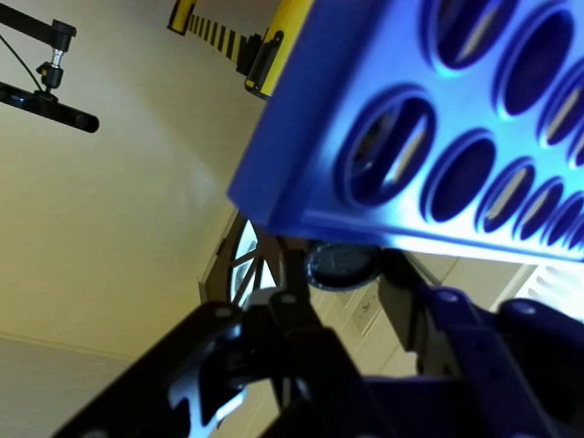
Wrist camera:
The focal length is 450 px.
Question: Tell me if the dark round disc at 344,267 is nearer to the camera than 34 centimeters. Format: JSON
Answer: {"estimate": true}

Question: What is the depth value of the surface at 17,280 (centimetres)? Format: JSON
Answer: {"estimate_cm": 189}

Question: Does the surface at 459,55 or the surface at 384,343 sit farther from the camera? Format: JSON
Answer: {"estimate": "surface at 384,343"}

